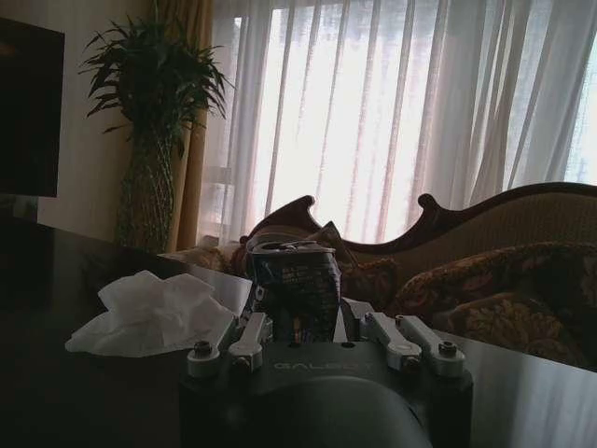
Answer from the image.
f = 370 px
Operator: For the log: distance between point [332, 82] and point [546, 307]? I need it in cm. Roughly is fine. Answer in JSON.
Robot: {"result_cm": 173}
Operator: When you look at this picture and think about how far things are from the camera, which would you say is nearer, point [455, 22] or point [528, 408]? Answer in JSON.
Robot: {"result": "point [528, 408]"}
Operator: If you stretched a string from point [455, 22] straight to point [528, 408], how long would it be? I need it in cm. Roughly is fine. Answer in JSON.
Robot: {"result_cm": 224}
